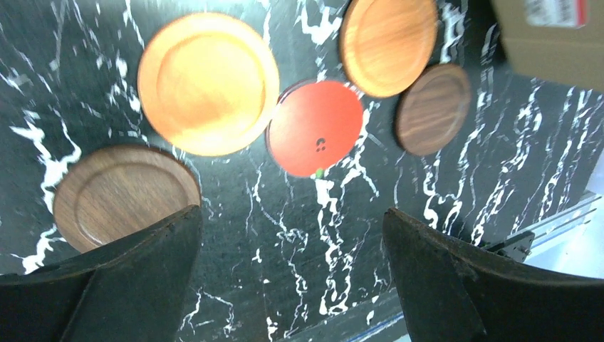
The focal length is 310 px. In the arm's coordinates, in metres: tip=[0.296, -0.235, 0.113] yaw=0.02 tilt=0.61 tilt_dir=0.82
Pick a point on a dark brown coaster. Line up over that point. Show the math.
Dark brown coaster: at (124, 196)
Going straight down, the gripper lands at: (238, 149)
Error right in the picture ≈ -0.079 m
Error up in the picture ≈ -0.021 m
Picture right, in the arm's axes = (cos(yaw), sin(yaw)) = (cos(0.02), sin(0.02)) = (1.000, 0.020)
Picture up, in the arm's axes = (-sin(yaw), cos(yaw)) = (-0.020, 1.000)
Move = error right * picture right + error up * picture up = -0.079 * (1.000, 0.020) + (-0.021) * (-0.020, 1.000) = (-0.079, -0.023) m
New position = tip + move = (0.296, -0.235) + (-0.079, -0.023) = (0.217, -0.258) m
Length of the move = sqrt((-0.079)^2 + (-0.023)^2) = 0.082 m
Already lined up (within 0.02 m)? 0.082 >= 0.02, so no
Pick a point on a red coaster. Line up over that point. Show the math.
Red coaster: at (315, 127)
Going straight down, the gripper lands at: (238, 149)
Error right in the picture ≈ 0.065 m
Error up in the picture ≈ 0.006 m
Picture right, in the arm's axes = (cos(yaw), sin(yaw)) = (cos(0.02), sin(0.02)) = (1.000, 0.020)
Picture up, in the arm's axes = (-sin(yaw), cos(yaw)) = (-0.020, 1.000)
Move = error right * picture right + error up * picture up = 0.065 * (1.000, 0.020) + 0.006 * (-0.020, 1.000) = (0.065, 0.007) m
New position = tip + move = (0.296, -0.235) + (0.065, 0.007) = (0.361, -0.228) m
Length of the move = sqrt(0.065^2 + 0.007^2) = 0.065 m
Already lined up (within 0.02 m)? 0.065 >= 0.02, so no
